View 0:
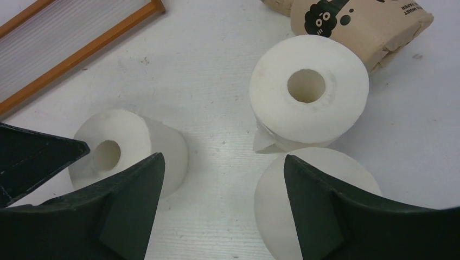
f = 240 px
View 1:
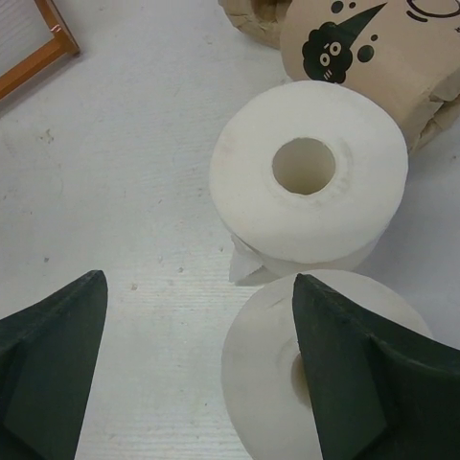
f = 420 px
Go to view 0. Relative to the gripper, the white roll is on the right.
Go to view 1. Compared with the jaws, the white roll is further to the right in the image.
